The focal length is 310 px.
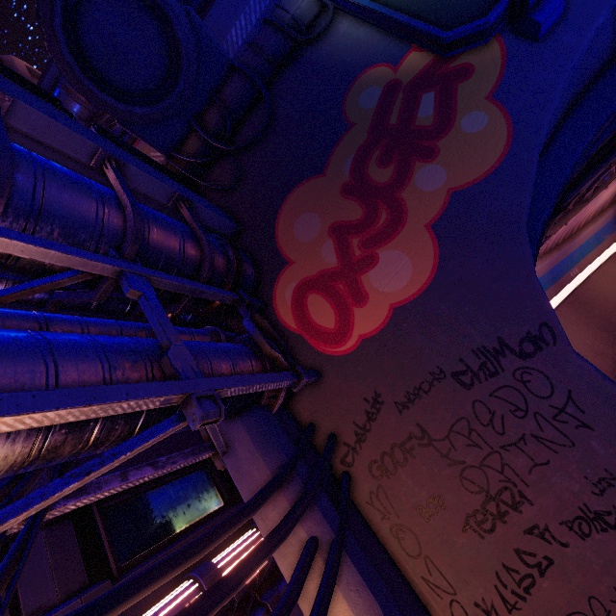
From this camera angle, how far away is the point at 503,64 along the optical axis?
578cm

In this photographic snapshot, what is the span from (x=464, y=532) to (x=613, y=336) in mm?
31556

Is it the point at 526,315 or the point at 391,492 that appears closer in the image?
the point at 526,315

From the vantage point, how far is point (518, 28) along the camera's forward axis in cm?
563

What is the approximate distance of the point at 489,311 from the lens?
5.31 m

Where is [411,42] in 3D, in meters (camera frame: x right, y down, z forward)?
(2.11, -5.40, 6.28)

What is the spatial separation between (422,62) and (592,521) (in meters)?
8.67

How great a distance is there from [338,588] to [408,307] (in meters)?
4.47

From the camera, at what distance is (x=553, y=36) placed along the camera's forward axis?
17.9ft

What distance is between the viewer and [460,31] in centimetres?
545

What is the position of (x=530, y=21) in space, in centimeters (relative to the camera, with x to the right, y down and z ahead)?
(388, -499, 537)

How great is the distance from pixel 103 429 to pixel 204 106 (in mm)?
9159

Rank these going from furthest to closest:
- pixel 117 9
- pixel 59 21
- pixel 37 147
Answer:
pixel 117 9 > pixel 59 21 > pixel 37 147

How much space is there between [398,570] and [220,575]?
10.6 ft

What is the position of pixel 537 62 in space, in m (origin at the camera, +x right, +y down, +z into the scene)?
(4.12, -4.41, 5.53)

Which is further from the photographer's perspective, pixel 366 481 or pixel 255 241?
pixel 255 241

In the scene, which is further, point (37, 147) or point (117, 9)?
point (117, 9)

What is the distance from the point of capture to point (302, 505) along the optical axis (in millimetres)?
4113

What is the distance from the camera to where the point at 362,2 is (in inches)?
256

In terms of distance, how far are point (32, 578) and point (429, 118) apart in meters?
10.6

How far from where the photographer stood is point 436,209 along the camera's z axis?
19.6ft

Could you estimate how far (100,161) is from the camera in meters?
5.11

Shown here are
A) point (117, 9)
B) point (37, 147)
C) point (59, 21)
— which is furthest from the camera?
point (117, 9)
